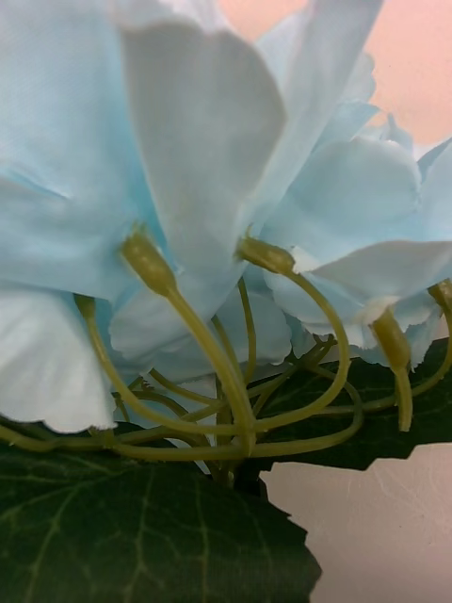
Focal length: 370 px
Q: Estimate depth: the spot at x=423, y=543.
A: I'd estimate 123 mm.
Q: The spot at x=401, y=488 is how far from the camera?
A: Roughly 124 mm from the viewpoint.
Q: Find the distance between the spot at x=361, y=513 and the camera.
A: It's 123 mm away.
Q: Report the depth value at the spot at x=427, y=460.
A: Estimated at 126 mm.
Q: How far do you reckon the spot at x=389, y=474 is from the spot at x=423, y=543?
A: Around 25 mm.
Q: From this vantage point, how far off is the spot at x=389, y=474?
A: Roughly 125 mm from the viewpoint.
Q: 81 mm — is the spot at x=409, y=588 closer than that to the camera? (Y/N)
A: N
Q: depth from camera for the spot at x=321, y=512
A: I'd estimate 122 mm.
